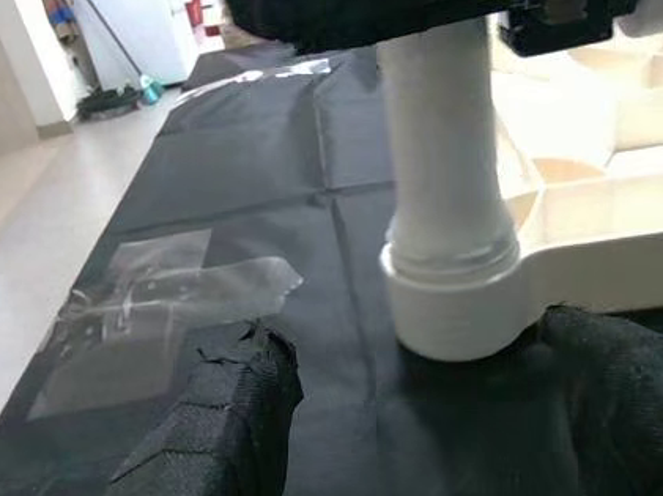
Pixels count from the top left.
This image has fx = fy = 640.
Operator: Point x=147, y=263 — depth? Use cm. Round it.
Robot: 36 cm
Operator: From where this photo was taken, how far away is the socket @ x=454, y=285? Use cm. Round it.
Robot: 23 cm
Operator: Which would the camera see as farther away: point x=613, y=484 or point x=652, y=312?
Robot: point x=652, y=312
Operator: Can you measure the socket @ x=454, y=285 to point x=251, y=304? Use cm. Round it.
Robot: 11 cm
